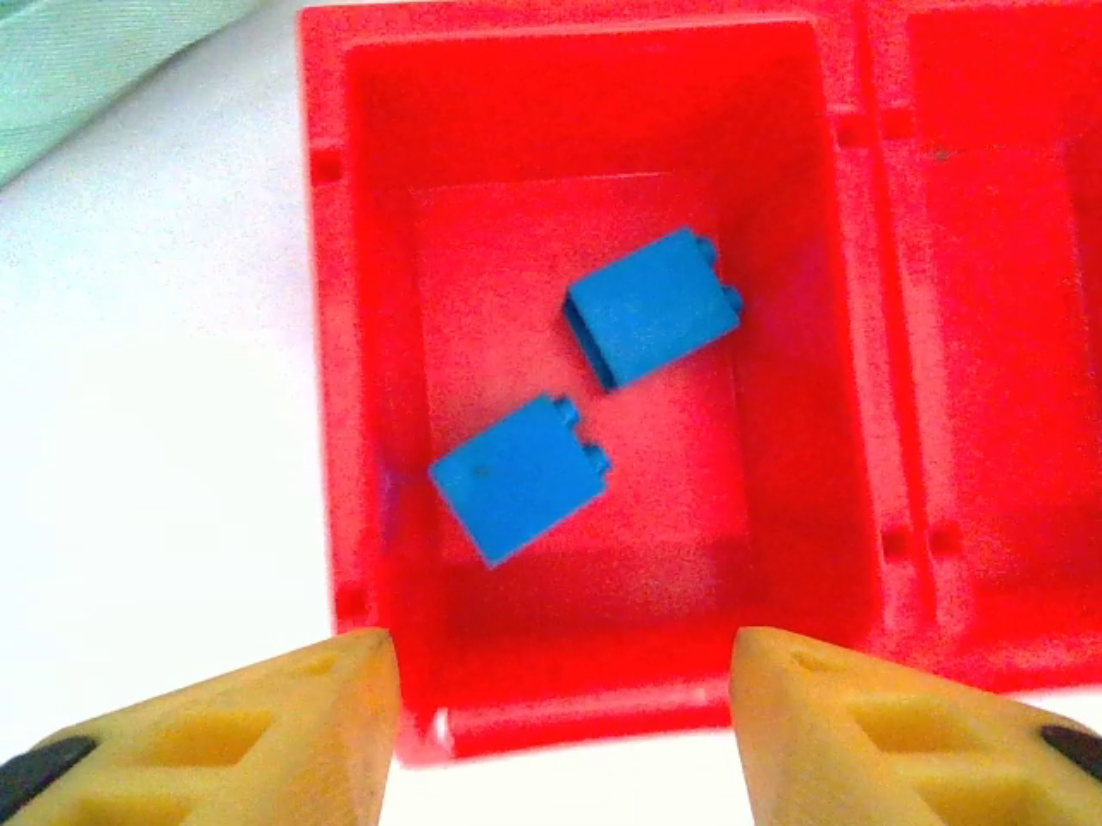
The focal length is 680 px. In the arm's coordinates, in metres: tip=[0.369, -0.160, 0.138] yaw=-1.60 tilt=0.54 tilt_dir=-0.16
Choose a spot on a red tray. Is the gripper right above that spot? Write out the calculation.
Red tray: pixel (863, 474)
Where the gripper would land: (535, 556)
Error right in the image ≈ 0.066 m
Error up in the image ≈ 0.025 m
Image right, in the arm's axes = (cos(yaw), sin(yaw)) = (cos(-1.60), sin(-1.60)) = (-0.029, -1.000)
Image up, in the arm's axes = (-sin(yaw), cos(yaw)) = (1.000, -0.029)
Move = error right × image right + error up × image up = 0.066 × (-0.029, -1.000) + 0.025 × (1.000, -0.029) = (0.023, -0.067) m
Goal = tip + move = (0.369, -0.160) + (0.023, -0.067) = (0.392, -0.227) m
Distance to move = √(0.023² + (-0.067)²) = 0.071 m
Lined up (within 0.02 m)? 0.071 ≥ 0.02, so no
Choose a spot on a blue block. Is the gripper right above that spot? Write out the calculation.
Blue block: pixel (656, 305)
Where the gripper would land: (535, 556)
Error right in the image ≈ 0.033 m
Error up in the image ≈ 0.071 m
Image right, in the arm's axes = (cos(yaw), sin(yaw)) = (cos(-1.60), sin(-1.60)) = (-0.029, -1.000)
Image up, in the arm's axes = (-sin(yaw), cos(yaw)) = (1.000, -0.029)
Move = error right × image right + error up × image up = 0.033 × (-0.029, -1.000) + 0.071 × (1.000, -0.029) = (0.070, -0.035) m
Goal = tip + move = (0.369, -0.160) + (0.070, -0.035) = (0.439, -0.195) m
Distance to move = √(0.070² + (-0.035)²) = 0.078 m
Lined up (within 0.02 m)? 0.078 ≥ 0.02, so no
